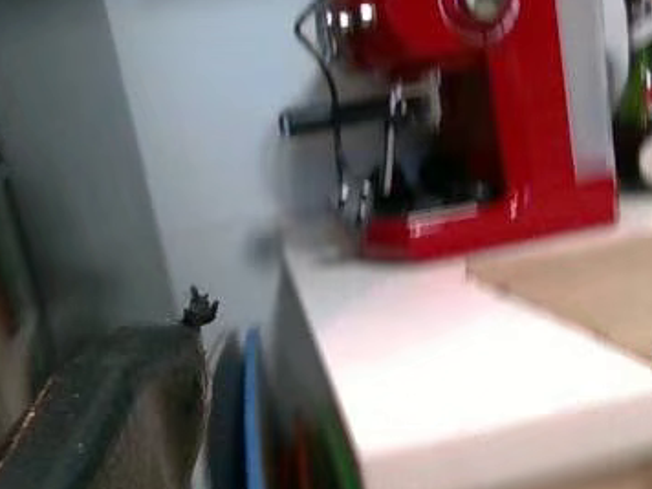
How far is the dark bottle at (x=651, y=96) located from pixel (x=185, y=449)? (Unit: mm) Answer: 809
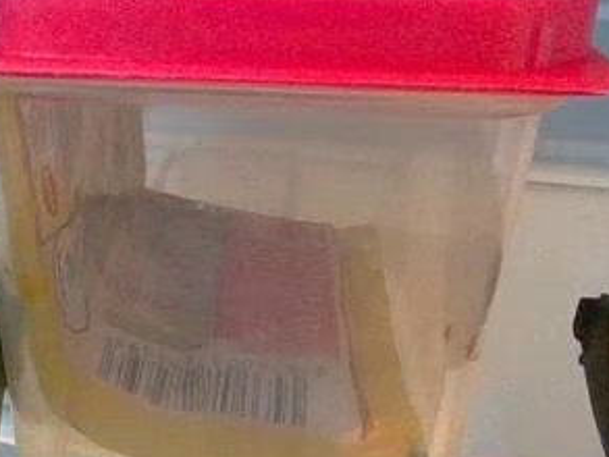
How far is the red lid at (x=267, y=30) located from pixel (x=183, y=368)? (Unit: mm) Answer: 42
